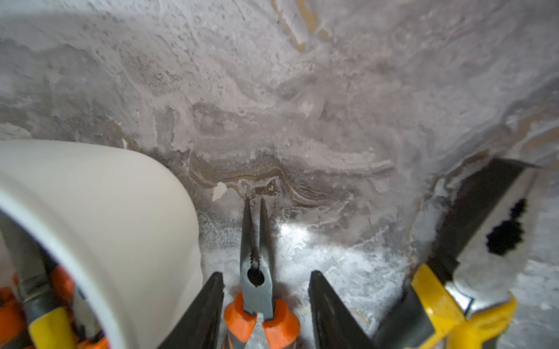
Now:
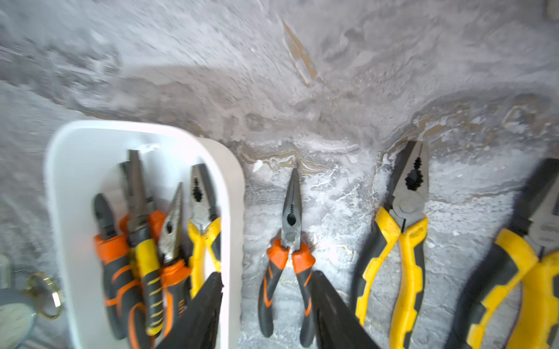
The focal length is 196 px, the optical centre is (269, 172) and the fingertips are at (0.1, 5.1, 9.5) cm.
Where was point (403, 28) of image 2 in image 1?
out of view
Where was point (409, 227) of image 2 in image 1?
[480, 312]
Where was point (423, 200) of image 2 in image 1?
[515, 272]
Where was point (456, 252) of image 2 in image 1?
[539, 332]
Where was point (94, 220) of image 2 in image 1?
out of view
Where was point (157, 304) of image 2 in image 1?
out of view
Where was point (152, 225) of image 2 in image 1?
[58, 285]
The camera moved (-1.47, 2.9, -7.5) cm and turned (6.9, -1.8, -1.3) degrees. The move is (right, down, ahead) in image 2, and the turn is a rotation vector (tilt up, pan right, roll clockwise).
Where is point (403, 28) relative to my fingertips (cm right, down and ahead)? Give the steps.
Same point in image 1: out of view, so can't triangulate
Estimated depth ≈ 14.2 cm
Right of the camera ≈ 9.8 cm
Down from the camera ≈ -9.8 cm
From the fingertips = (right, down, depth) - fingertips = (9.8, -9.8, 14.2) - (0.1, 5.1, 9.5) = (9.7, -14.9, 4.7) cm
Is that point where the fingertips would close? no
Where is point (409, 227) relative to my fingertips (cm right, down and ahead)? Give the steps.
Same point in image 1: (480, 312)
Lens distortion: small
Without the rotation = (480, 312) rotated by (-6.9, 1.8, 1.3) degrees = (514, 364)
Shift in y = 364 - 227 = 137 px
Pixels from centre = 364 - 172 = 192 px
Depth = (focal length × move down - pixels from centre × move ahead) / shift = (196 × 2.9 - 192 × (-7.5)) / 137 = (568.4 - (-1440)) / 137 = 2008.4 / 137 = 14.7 cm
Right of the camera ≈ 10.6 cm
Down from the camera ≈ 3.9 cm
From the fingertips = (right, down, depth) - fingertips = (10.6, 3.9, 14.7) - (0.1, 5.1, 9.5) = (10.5, -1.2, 5.2) cm
Is that point where the fingertips would close? no
